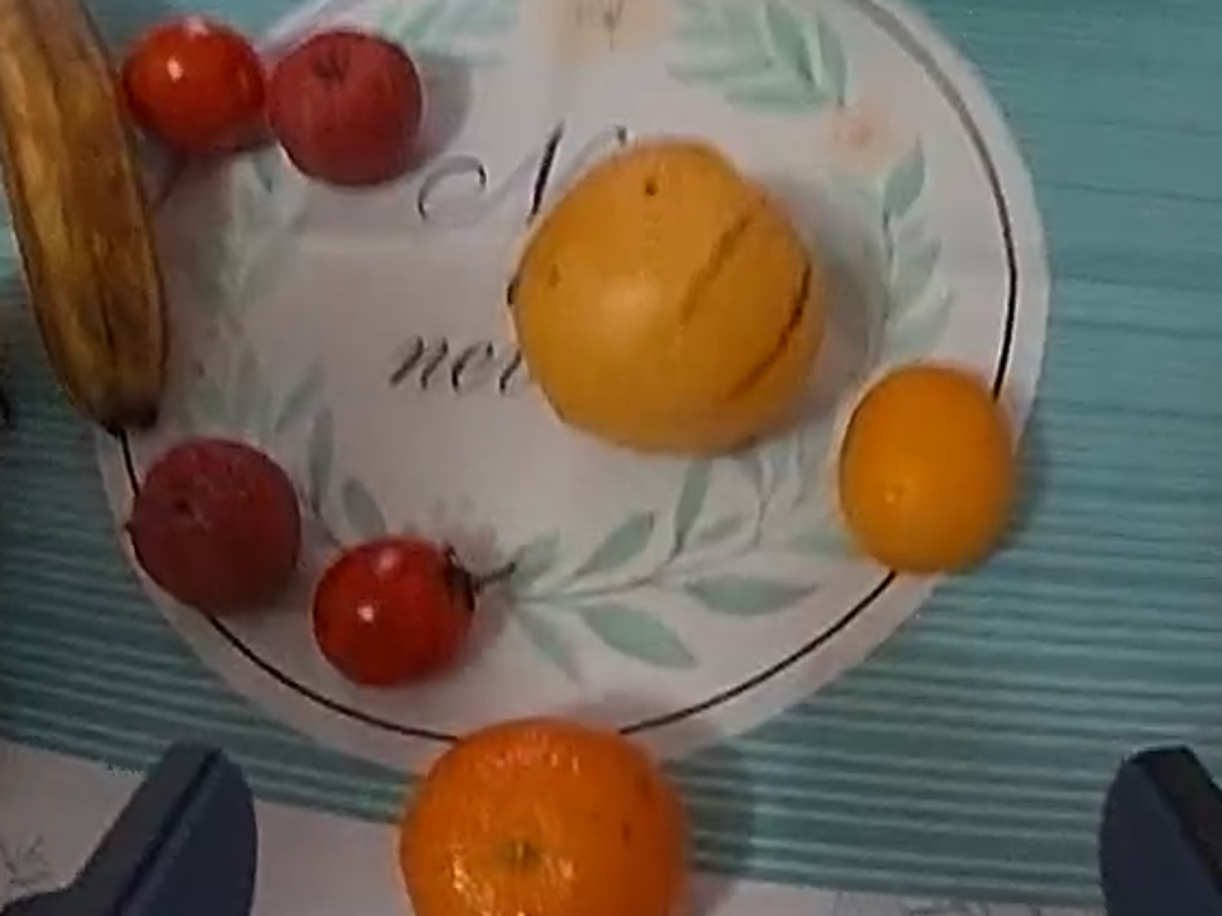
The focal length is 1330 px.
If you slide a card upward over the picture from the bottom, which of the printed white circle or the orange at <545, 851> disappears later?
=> The printed white circle
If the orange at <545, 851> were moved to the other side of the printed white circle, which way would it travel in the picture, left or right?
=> Right
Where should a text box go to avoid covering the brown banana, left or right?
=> Right
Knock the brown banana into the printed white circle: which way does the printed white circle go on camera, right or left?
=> Right
